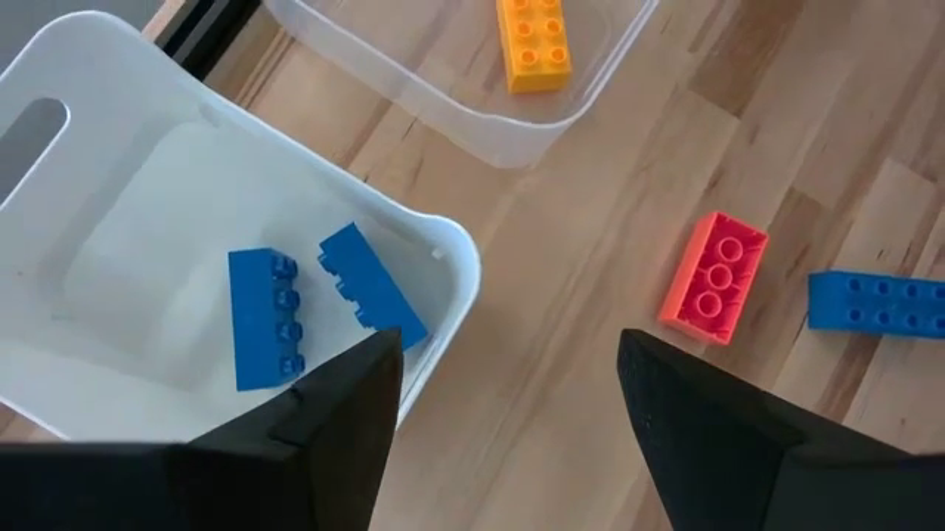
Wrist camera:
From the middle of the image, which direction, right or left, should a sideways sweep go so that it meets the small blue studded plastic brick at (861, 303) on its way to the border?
right
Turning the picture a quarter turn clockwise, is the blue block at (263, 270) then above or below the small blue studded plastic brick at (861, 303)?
above
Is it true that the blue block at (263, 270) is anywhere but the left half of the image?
no
